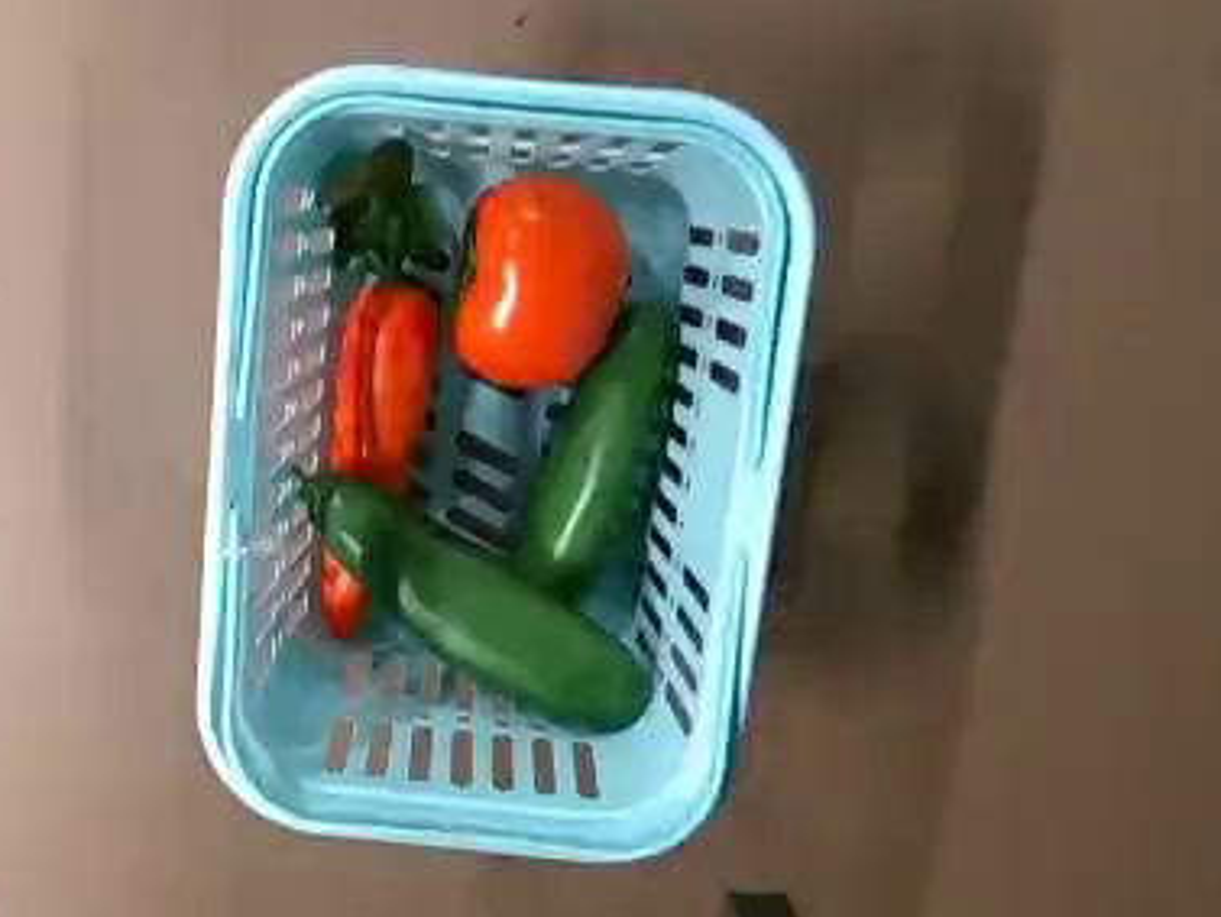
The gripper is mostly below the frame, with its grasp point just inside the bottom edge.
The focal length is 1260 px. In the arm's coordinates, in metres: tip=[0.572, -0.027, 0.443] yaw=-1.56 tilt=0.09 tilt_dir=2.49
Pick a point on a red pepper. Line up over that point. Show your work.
Red pepper: pixel (380, 396)
Where the gripper would land: (463, 406)
Gap right in the image ~ -0.036 m
Gap up in the image ~ 0.010 m
Image right, in the arm's axes = (cos(yaw), sin(yaw)) = (cos(-1.56), sin(-1.56)) = (0.011, -1.000)
Image up, in the arm's axes = (-sin(yaw), cos(yaw)) = (1.000, 0.011)
Move = gap right * image right + gap up * image up = -0.036 * (0.011, -1.000) + 0.010 * (1.000, 0.011) = (0.010, 0.036) m
Goal = tip + move = (0.572, -0.027) + (0.010, 0.036) = (0.582, 0.009) m
Distance to move = sqrt(0.010**2 + 0.036**2) = 0.037 m
Lined up to begin with (within 0.02 m)? 0.037 >= 0.02, so no
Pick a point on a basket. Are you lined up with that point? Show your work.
Basket: pixel (257, 685)
Where the gripper would land: (463, 406)
Gap right in the image ~ -0.078 m
Gap up in the image ~ -0.095 m
Image right, in the arm's axes = (cos(yaw), sin(yaw)) = (cos(-1.56), sin(-1.56)) = (0.011, -1.000)
Image up, in the arm's axes = (-sin(yaw), cos(yaw)) = (1.000, 0.011)
Move = gap right * image right + gap up * image up = -0.078 * (0.011, -1.000) + (-0.095) * (1.000, 0.011) = (-0.096, 0.077) m
Goal = tip + move = (0.572, -0.027) + (-0.096, 0.077) = (0.476, 0.050) m
Distance to move = sqrt((-0.096)**2 + 0.077**2) = 0.123 m
Lined up (within 0.02 m)? 0.123 >= 0.02, so no
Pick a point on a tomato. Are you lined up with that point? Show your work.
Tomato: pixel (539, 280)
Where the gripper would land: (463, 406)
Gap right in the image ~ 0.032 m
Gap up in the image ~ 0.062 m
Image right, in the arm's axes = (cos(yaw), sin(yaw)) = (cos(-1.56), sin(-1.56)) = (0.011, -1.000)
Image up, in the arm's axes = (-sin(yaw), cos(yaw)) = (1.000, 0.011)
Move = gap right * image right + gap up * image up = 0.032 * (0.011, -1.000) + 0.062 * (1.000, 0.011) = (0.062, -0.031) m
Goal = tip + move = (0.572, -0.027) + (0.062, -0.031) = (0.634, -0.058) m
Distance to move = sqrt(0.062**2 + (-0.031)**2) = 0.069 m
Lined up (within 0.02 m)? 0.069 >= 0.02, so no
